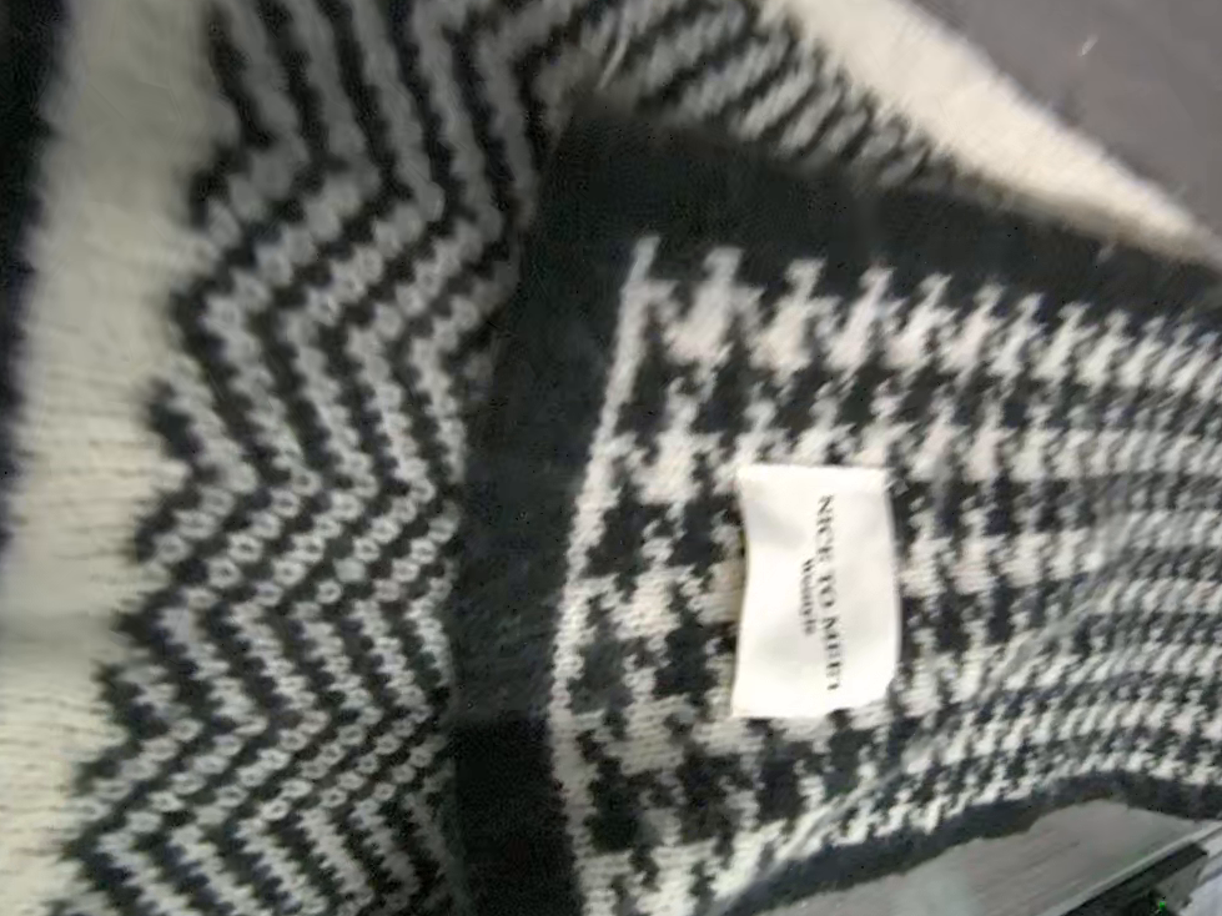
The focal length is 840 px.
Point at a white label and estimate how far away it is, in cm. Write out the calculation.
Pixel: (818, 620)
Edge pixels: (813, 714), (822, 467)
Apparent span = √((822 - 813)² + (714 - 467)²) = 247 px
Actual span ≈ 5.1 cm
Depth = focal length × actual span / apparent span = 840 × 5.1 / 247 = 17.3 cm
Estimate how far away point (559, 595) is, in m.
0.149
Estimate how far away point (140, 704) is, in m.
0.123
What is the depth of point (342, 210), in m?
0.112
